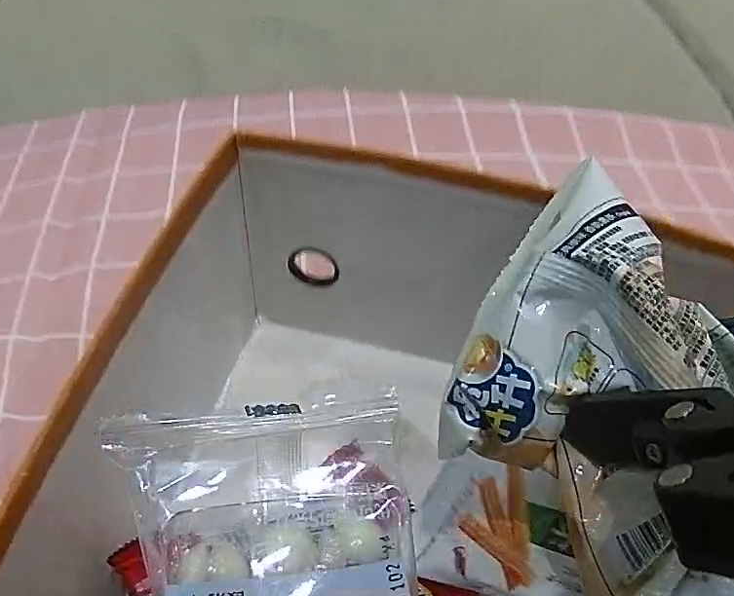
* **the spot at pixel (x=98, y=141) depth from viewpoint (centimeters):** 45.9
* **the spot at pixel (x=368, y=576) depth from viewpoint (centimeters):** 13.7
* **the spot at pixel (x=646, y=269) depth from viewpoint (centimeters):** 17.4
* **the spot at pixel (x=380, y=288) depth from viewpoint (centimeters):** 31.6
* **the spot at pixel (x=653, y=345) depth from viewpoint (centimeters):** 16.7
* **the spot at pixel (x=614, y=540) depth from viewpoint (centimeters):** 16.1
